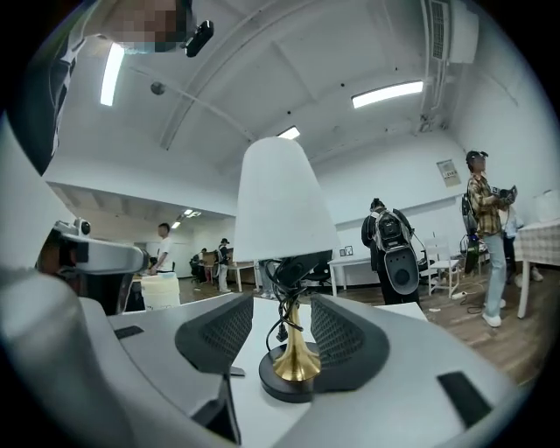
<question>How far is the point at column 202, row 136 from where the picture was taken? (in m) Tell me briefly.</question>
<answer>The distance between the lens and the point at column 202, row 136 is 2.21 m.</answer>
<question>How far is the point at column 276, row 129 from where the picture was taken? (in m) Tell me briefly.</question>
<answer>The distance between the lens and the point at column 276, row 129 is 2.32 m.</answer>
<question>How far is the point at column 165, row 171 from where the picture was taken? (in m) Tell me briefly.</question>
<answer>The distance between the lens and the point at column 165, row 171 is 2.10 m.</answer>
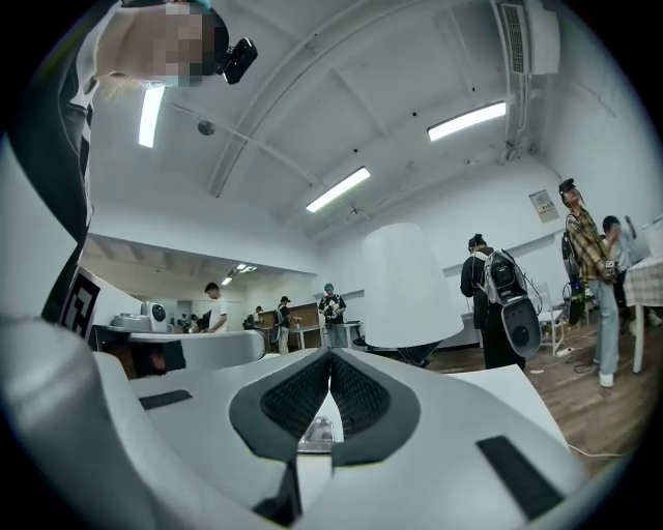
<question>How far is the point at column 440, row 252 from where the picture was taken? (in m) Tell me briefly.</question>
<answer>The distance between the lens and the point at column 440, row 252 is 2.49 m.</answer>
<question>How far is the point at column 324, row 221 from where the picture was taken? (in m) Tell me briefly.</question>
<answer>The distance between the lens and the point at column 324, row 221 is 3.77 m.</answer>
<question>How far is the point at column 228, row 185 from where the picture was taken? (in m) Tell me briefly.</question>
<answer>The distance between the lens and the point at column 228, row 185 is 2.35 m.</answer>
